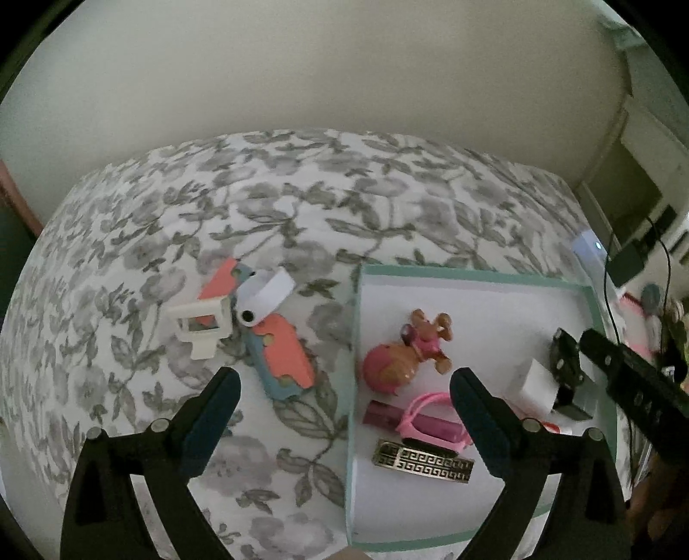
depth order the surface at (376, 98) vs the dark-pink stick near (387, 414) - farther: surface at (376, 98)
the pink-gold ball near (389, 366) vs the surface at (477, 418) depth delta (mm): 94
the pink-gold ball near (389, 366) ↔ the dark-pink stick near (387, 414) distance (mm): 43
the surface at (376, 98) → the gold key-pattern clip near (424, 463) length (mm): 514
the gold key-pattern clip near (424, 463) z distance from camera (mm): 162
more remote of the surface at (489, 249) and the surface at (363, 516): surface at (489, 249)
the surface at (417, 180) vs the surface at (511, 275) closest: surface at (511, 275)
